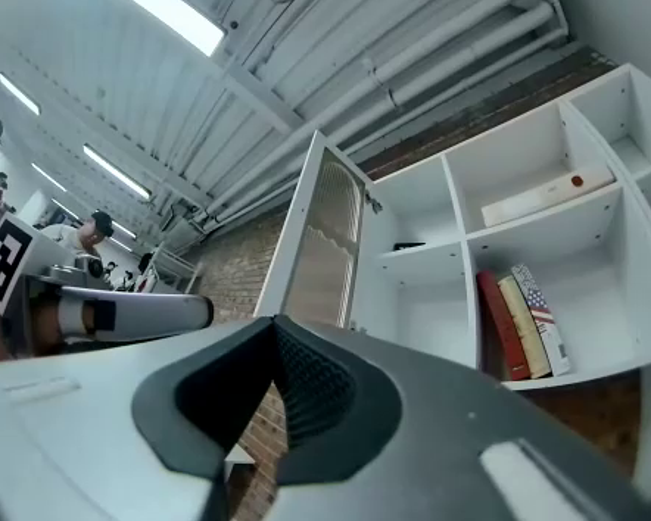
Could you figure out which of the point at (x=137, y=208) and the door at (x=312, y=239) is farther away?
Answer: the point at (x=137, y=208)
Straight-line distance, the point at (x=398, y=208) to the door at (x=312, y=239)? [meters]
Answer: 0.52 metres
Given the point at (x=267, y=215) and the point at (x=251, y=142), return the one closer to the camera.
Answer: the point at (x=251, y=142)
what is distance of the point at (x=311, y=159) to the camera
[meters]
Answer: 0.59 metres
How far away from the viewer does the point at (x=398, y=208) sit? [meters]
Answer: 0.91 metres
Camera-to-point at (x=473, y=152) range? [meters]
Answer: 0.63 metres
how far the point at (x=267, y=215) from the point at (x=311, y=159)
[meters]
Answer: 1.68 metres
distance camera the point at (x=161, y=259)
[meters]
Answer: 2.38 metres
